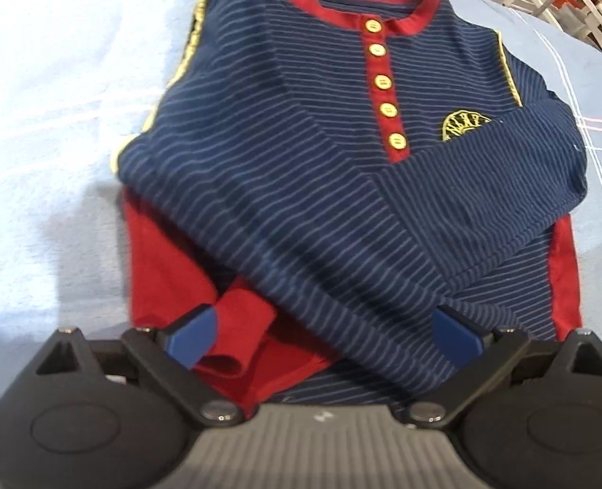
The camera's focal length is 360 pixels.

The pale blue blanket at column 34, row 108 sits 182mm from the camera.
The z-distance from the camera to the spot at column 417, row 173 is 233mm.
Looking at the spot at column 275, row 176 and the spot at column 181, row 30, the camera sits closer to the spot at column 275, row 176.
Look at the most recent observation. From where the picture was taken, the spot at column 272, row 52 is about 216mm away.
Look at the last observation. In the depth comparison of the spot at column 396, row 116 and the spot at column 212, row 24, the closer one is the spot at column 212, row 24.
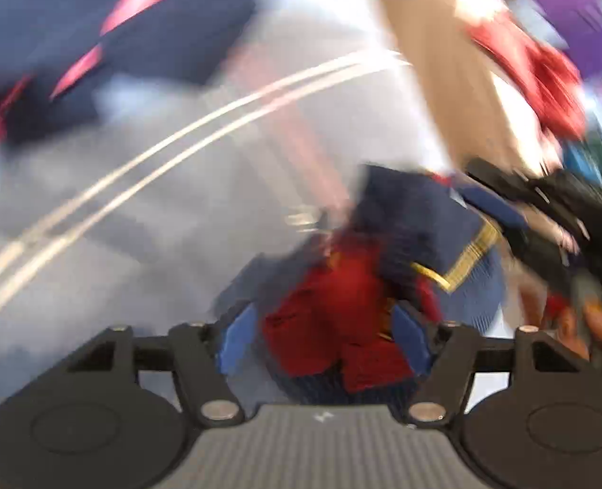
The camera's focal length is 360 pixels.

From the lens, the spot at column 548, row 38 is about 1082mm away.
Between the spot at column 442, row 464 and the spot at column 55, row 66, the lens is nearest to the spot at column 442, row 464.
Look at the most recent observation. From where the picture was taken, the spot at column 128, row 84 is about 190mm away.
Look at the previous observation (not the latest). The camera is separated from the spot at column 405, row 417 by 62mm.
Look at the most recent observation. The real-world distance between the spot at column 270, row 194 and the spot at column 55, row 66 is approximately 186mm.
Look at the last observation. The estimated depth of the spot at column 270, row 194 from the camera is 275mm.
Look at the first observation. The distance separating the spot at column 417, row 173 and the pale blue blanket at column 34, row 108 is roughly 280mm.
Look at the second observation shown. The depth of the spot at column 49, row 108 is 158mm.
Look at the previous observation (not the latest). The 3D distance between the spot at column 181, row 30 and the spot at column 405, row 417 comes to 280mm.
